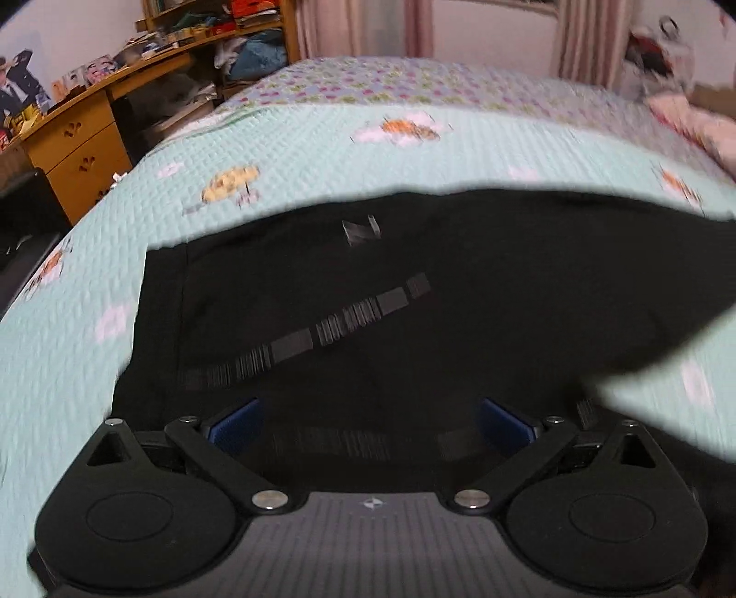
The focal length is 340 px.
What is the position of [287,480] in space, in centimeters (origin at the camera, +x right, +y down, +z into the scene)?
(-4.6, 8.6, 16.7)

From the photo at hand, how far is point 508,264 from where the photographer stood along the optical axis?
26.5 centimetres

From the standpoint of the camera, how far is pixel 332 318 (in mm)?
236

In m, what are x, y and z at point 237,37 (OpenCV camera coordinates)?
(-0.779, -1.630, 1.370)

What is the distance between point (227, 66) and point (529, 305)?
213.8 centimetres

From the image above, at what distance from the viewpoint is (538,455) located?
0.073 meters

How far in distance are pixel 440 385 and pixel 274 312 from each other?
0.411 ft

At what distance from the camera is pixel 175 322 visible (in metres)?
0.230

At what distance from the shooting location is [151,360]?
20.9 centimetres

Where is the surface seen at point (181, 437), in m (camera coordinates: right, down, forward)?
(-0.051, 0.032, 0.078)

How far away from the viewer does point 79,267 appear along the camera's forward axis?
0.319 m

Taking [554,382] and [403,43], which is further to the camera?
[403,43]

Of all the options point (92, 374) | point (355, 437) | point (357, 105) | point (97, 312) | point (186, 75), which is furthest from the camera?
point (186, 75)

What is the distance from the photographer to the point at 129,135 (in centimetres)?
104.0

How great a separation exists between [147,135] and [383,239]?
1.630 metres

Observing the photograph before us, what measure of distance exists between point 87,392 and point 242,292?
172 mm

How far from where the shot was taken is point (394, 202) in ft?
1.018

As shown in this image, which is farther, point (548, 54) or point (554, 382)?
point (548, 54)

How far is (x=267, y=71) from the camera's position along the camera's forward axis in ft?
4.996

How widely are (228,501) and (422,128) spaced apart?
58.1cm

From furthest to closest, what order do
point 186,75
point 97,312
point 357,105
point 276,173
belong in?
1. point 186,75
2. point 357,105
3. point 276,173
4. point 97,312

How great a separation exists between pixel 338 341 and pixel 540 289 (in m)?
0.161
